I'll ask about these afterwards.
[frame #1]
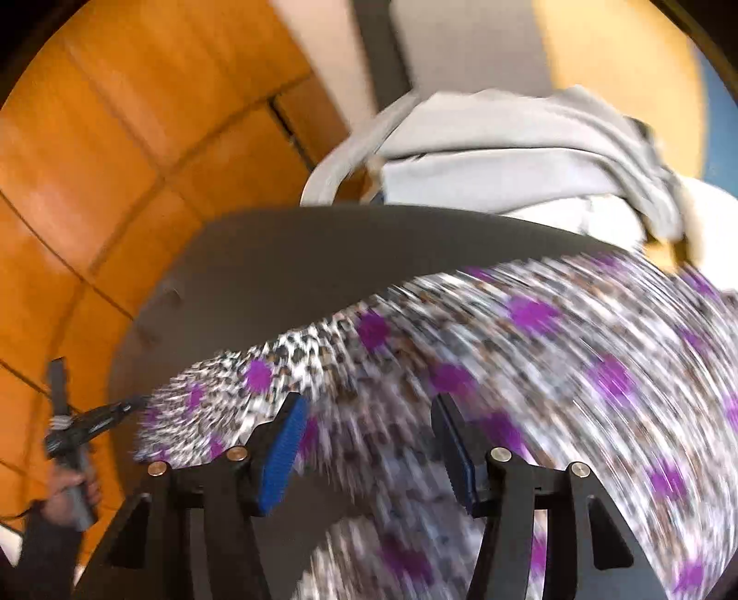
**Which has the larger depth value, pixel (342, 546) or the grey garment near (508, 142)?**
The grey garment near (508, 142).

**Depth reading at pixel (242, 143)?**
713 millimeters.

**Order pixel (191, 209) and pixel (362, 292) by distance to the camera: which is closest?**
Pixel (362, 292).

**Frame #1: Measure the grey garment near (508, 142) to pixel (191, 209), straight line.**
827 millimeters.

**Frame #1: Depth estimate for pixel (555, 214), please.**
357 millimeters.

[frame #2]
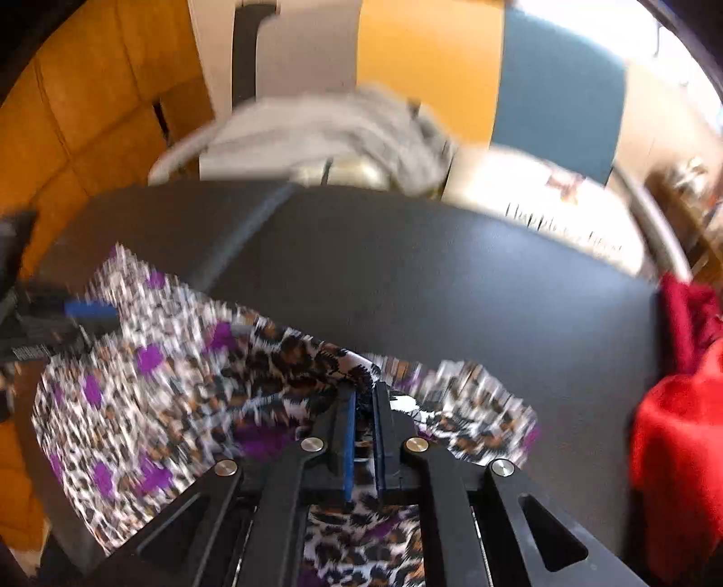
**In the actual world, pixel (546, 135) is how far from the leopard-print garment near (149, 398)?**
875 millimeters.

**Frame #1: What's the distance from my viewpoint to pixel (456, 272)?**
240 millimeters.

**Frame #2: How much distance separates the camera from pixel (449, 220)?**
264 millimeters.

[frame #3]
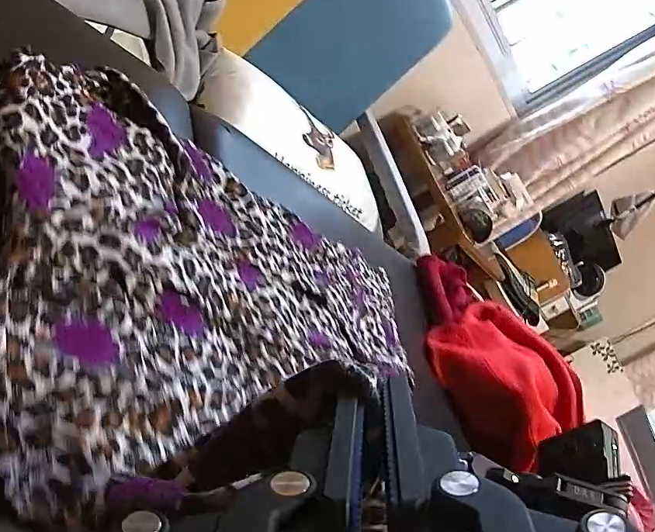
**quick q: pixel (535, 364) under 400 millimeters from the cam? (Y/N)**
N.

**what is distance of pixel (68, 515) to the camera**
161 millimeters.

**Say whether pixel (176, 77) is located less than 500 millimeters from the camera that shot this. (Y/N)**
N.

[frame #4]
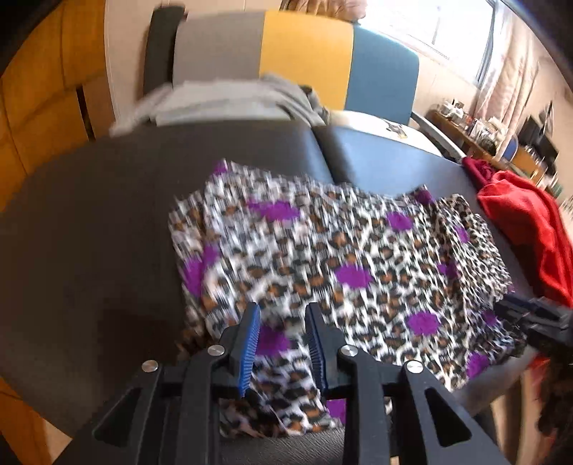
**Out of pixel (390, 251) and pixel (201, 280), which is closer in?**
Pixel (201, 280).

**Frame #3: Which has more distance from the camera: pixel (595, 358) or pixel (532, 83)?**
Pixel (595, 358).

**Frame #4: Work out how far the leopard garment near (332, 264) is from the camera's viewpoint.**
169 millimeters.

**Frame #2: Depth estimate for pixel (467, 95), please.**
497 millimeters.

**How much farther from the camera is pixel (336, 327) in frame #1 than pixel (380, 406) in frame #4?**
211 millimeters.

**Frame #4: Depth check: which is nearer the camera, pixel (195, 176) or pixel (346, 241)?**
Pixel (346, 241).

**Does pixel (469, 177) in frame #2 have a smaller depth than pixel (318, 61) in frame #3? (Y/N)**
Y.

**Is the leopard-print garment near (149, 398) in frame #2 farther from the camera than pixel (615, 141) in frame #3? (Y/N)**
N.

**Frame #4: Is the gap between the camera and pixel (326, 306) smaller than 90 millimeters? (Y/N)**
N.

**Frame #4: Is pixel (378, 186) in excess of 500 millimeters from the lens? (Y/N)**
N.

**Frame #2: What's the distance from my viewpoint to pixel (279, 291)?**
226 millimeters.

